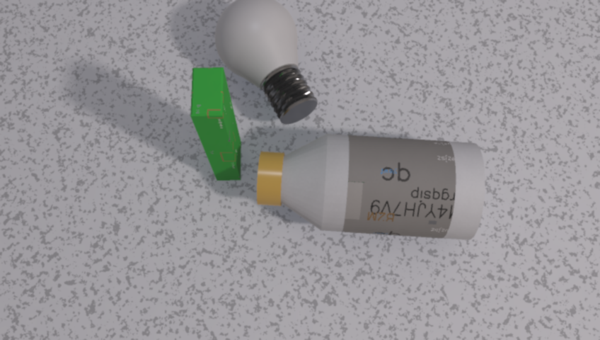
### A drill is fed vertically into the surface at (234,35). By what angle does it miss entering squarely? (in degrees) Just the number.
38

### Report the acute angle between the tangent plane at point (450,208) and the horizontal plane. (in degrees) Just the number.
38

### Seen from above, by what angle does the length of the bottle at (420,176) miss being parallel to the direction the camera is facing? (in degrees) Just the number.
87

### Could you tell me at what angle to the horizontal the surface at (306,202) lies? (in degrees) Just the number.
57

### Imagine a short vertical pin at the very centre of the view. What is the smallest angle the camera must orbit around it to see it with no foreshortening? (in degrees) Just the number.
71

